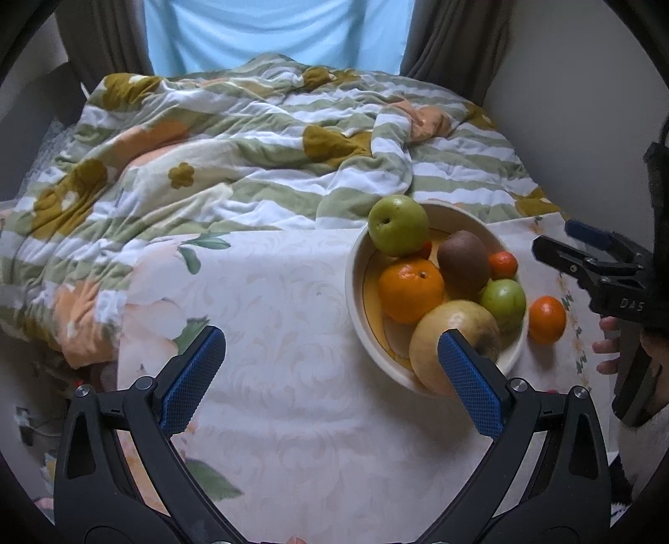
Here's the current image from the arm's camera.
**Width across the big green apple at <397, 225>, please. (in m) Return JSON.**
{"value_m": 0.054}

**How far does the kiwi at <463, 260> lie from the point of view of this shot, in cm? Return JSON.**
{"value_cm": 22.3}

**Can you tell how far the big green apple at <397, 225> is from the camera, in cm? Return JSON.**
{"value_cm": 20.1}

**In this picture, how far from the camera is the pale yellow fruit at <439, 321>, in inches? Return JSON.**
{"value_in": 6.1}

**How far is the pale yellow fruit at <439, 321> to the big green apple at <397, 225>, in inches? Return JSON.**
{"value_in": 3.3}

